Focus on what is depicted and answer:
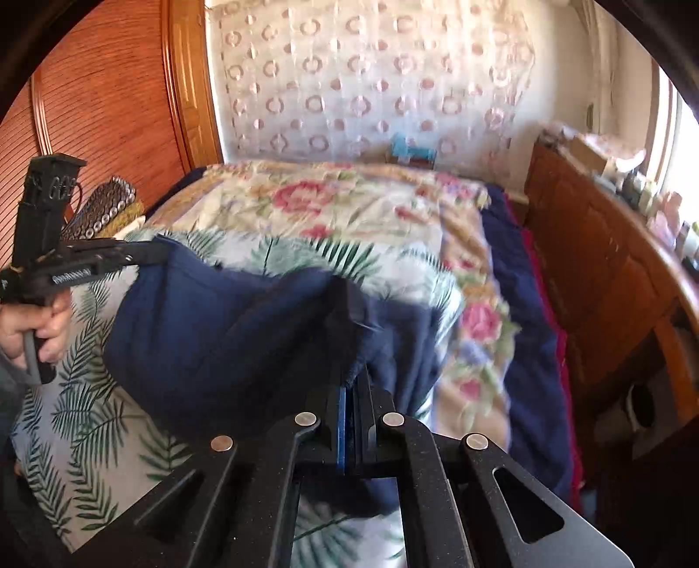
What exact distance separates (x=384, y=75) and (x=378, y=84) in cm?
7.9

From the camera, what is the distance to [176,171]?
101.9 centimetres

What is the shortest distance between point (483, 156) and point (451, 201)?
93.0 centimetres

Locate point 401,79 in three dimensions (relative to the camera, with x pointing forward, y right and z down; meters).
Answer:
(1.293, 0.350, -1.397)

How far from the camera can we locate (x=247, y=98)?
60.57 inches

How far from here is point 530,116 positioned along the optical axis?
116.6 cm

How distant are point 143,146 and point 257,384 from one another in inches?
48.58

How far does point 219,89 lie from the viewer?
1.486 meters

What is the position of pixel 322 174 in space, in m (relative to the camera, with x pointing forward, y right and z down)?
(1.132, -0.110, -0.558)

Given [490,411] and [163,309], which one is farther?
[490,411]

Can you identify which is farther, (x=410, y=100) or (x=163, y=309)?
(x=410, y=100)

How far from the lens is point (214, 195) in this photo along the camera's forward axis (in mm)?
1001

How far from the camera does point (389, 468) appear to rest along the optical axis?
0.071 metres

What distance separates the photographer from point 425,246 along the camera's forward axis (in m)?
0.774

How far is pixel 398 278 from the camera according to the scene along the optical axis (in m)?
0.312

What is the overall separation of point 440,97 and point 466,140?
0.335 metres

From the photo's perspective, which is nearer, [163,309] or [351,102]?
[163,309]
